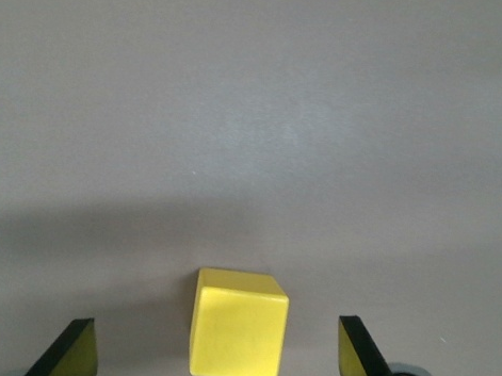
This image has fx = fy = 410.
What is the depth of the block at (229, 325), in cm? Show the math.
Physical size ≈ 5.0 cm
Opposite edges: (192, 321), (284, 331)
Apparent size = √((284 - 192)² + (331 - 321)²) = 93 px
Distance = focal length × physical size / apparent size = 410 × 5.0 / 93 = 22.0 cm
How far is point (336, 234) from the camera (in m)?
0.273
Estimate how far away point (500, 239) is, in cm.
28.5
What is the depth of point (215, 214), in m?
0.264
